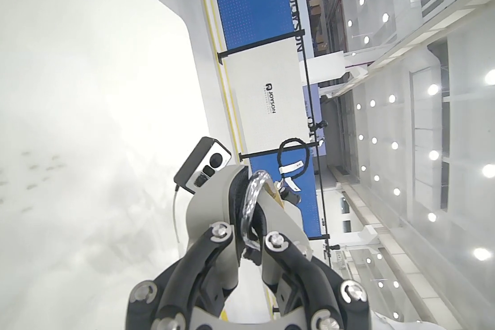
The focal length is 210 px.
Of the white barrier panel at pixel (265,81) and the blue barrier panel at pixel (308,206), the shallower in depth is the white barrier panel.
